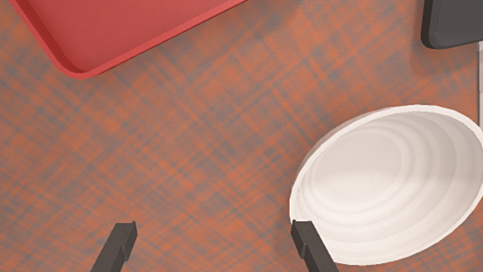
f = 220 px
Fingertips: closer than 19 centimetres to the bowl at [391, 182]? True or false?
true
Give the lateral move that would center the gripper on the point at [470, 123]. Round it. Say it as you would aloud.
right twelve centimetres
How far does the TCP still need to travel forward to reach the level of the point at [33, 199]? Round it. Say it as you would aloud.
five centimetres
